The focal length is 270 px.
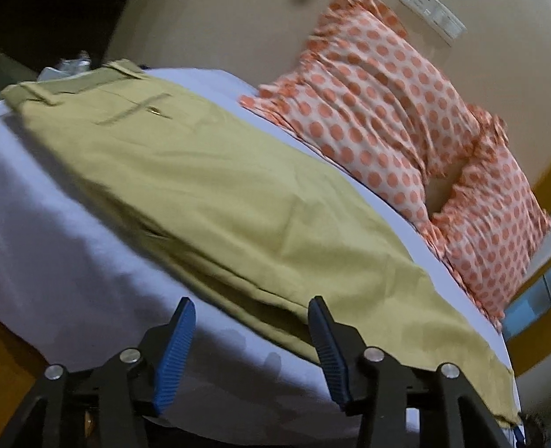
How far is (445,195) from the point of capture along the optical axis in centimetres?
66.8

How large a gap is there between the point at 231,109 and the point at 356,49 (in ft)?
1.09

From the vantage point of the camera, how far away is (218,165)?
0.20m

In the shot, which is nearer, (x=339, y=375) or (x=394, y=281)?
(x=339, y=375)

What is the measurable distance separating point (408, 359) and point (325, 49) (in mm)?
582

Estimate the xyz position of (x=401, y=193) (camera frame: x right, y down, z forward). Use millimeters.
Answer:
(259, -65, 510)

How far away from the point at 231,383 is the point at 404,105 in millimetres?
597

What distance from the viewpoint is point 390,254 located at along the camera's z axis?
0.33 metres

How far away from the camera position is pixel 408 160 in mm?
544

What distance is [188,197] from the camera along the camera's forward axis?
15.0 cm

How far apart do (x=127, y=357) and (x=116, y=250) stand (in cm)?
7.8

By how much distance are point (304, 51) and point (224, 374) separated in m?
0.67

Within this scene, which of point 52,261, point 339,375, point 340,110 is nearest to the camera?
point 339,375

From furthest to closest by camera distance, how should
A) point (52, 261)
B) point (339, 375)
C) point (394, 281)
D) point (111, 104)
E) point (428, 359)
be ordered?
point (394, 281)
point (428, 359)
point (111, 104)
point (52, 261)
point (339, 375)

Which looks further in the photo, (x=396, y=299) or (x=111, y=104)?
(x=396, y=299)

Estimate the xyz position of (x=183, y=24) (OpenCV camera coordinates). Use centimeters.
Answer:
(-23.6, -55.5, 56.4)

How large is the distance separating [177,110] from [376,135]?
397mm

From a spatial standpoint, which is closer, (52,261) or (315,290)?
(52,261)

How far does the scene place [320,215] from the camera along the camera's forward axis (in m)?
0.27

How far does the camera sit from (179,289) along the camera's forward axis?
135 mm

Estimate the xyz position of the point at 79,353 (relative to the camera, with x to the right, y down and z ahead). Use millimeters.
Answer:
(-143, 94, 145)

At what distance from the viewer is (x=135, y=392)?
0.06 meters

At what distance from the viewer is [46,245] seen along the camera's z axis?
0.12 metres
